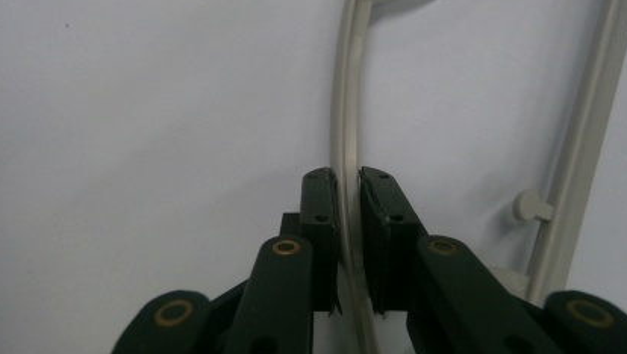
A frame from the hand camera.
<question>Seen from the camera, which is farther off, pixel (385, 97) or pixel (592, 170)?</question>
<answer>pixel (385, 97)</answer>
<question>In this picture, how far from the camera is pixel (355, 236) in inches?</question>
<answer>3.4 inches</answer>
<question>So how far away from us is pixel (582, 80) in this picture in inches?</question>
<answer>4.0 inches</answer>
